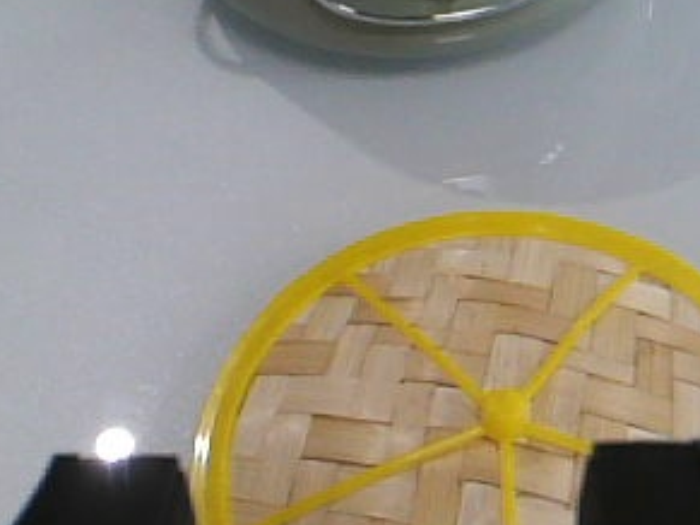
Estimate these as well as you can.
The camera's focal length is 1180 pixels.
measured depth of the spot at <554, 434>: 400 mm
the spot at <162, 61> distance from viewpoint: 584 mm
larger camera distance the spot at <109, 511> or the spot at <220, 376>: The spot at <220, 376>
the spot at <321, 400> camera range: 429 mm
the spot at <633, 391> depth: 415 mm
